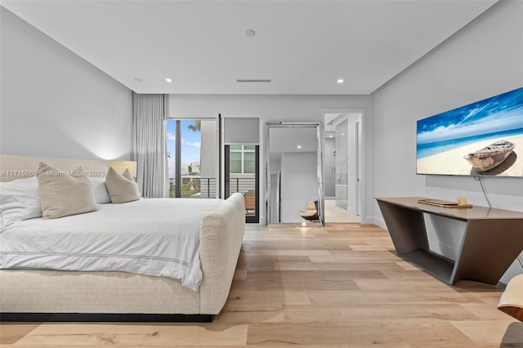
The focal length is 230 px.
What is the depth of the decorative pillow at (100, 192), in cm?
269.3
